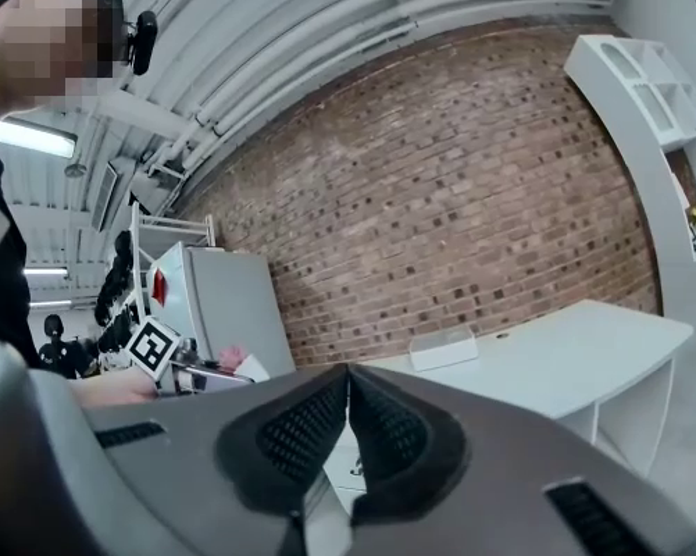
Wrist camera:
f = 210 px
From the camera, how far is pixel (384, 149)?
Roughly 100.0 cm from the viewpoint.
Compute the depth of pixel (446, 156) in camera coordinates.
Depth: 88.0 cm.
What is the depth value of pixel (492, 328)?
Around 84.6 cm.
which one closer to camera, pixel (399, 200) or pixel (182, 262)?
Looks like pixel (182, 262).
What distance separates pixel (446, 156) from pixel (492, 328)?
Just about 86.6 cm.
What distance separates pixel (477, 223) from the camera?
Roughly 85.2 cm.
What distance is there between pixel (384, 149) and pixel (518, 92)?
The distance is about 86.1 cm.
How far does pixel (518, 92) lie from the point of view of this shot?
Approximately 67.9 cm.
